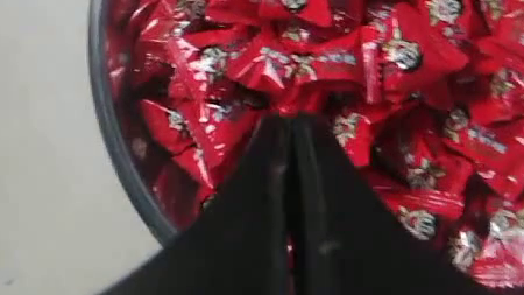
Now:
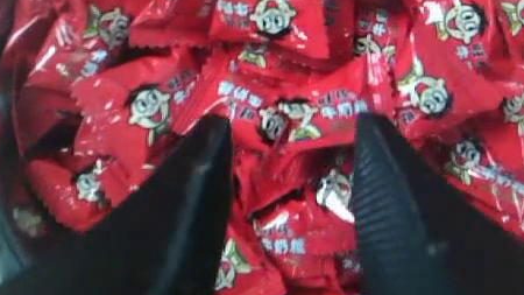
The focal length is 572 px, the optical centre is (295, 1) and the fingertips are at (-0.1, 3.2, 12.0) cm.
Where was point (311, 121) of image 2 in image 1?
[309, 63]
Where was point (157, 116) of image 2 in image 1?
[217, 65]
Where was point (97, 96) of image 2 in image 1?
[180, 50]
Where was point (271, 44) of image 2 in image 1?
[294, 17]
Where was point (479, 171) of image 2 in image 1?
[465, 132]
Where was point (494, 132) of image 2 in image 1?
[478, 100]
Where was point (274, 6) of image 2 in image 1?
out of view
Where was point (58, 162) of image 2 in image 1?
[158, 101]
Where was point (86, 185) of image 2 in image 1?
[175, 118]
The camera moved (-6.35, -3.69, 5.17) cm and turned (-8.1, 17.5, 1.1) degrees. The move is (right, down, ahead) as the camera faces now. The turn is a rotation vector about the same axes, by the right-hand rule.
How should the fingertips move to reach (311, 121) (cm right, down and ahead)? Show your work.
Same point in image 1: (309, 63)
Lens distortion: small
Corrected for the turn = (309, 63) rotated by (8.1, -17.5, -1.1) degrees = (131, -16)
Shift in x = 131 - 311 = -180 px
Pixels from centre = 131 - 295 = -164 px
Depth = (focal length · move right - pixels from centre · move ahead) / shift = (572 · (-6.35) - (-164) · 5.17) / (-180) = (-3632.2 - (-847.88)) / (-180) = -2784.32 / (-180) = 15.5 cm
Right of the camera = (x - centre x) · depth / focal length = (311 - 295) · 15.5 / 572 = 0.4 cm
Down from the camera = (y - centre y) · depth / focal length = (121 - 1) · 15.5 / 572 = 3.3 cm
Offset = (right, down, depth) - fingertips = (0.4, 3.3, 15.5) - (-0.1, 3.2, 12.0) = (0.5, 0.1, 3.5) cm
If I closed now, would that point be between the fingertips? no
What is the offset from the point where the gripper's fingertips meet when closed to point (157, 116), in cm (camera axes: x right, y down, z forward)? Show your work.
Same point in image 1: (217, 65)
Lens distortion: small
Corrected for the turn = (217, 65) rotated by (8.1, -17.5, -1.1) degrees = (27, -11)
Shift in x = 27 - 157 = -130 px
Pixels from centre = 27 - 295 = -268 px
Depth = (focal length · move right - pixels from centre · move ahead) / shift = (572 · (-6.35) - (-268) · 5.17) / (-130) = (-3632.2 - (-1385.56)) / (-130) = -2246.64 / (-130) = 17.3 cm
Right of the camera = (x - centre x) · depth / focal length = (157 - 295) · 17.3 / 572 = -4.2 cm
Down from the camera = (y - centre y) · depth / focal length = (116 - 1) · 17.3 / 572 = 3.5 cm
Offset = (right, down, depth) - fingertips = (-4.2, 3.5, 17.3) - (-0.1, 3.2, 12.0) = (-4.1, 0.3, 5.3) cm
If I closed now, would that point be between the fingertips? no
